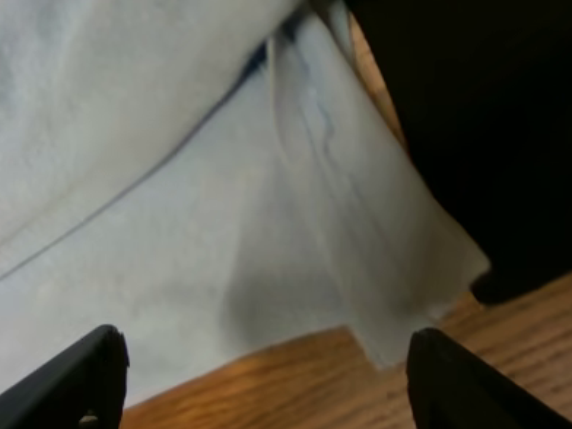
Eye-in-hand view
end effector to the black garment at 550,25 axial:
0.054 metres.
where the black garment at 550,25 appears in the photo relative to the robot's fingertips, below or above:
Above.
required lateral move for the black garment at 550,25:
Right.
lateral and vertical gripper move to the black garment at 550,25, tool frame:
0.072 metres to the right / 0.057 metres up.
